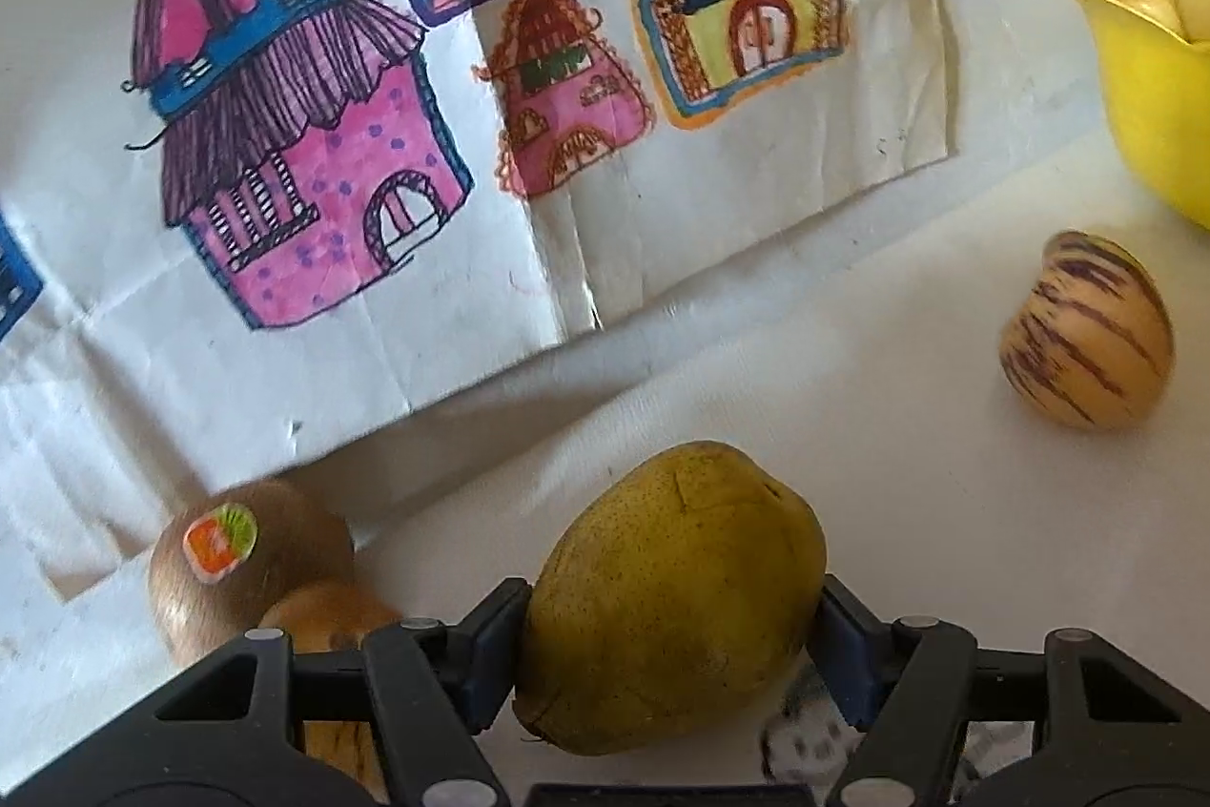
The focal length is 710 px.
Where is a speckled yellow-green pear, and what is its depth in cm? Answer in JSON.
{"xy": [674, 596], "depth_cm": 10.9}
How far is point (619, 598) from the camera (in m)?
0.111
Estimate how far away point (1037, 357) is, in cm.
17.4
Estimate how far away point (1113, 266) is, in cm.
16.0
